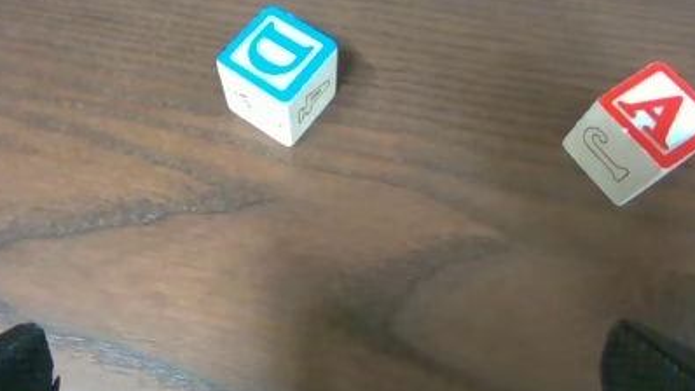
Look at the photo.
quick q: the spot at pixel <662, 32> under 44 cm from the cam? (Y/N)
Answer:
Y
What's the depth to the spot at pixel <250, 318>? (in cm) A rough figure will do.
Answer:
18 cm.
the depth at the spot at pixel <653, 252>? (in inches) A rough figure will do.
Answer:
About 7 in.
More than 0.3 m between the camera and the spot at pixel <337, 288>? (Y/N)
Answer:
N
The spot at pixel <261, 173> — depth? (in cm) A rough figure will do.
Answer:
Approximately 19 cm.
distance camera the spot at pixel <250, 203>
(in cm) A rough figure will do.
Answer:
Depth: 19 cm.
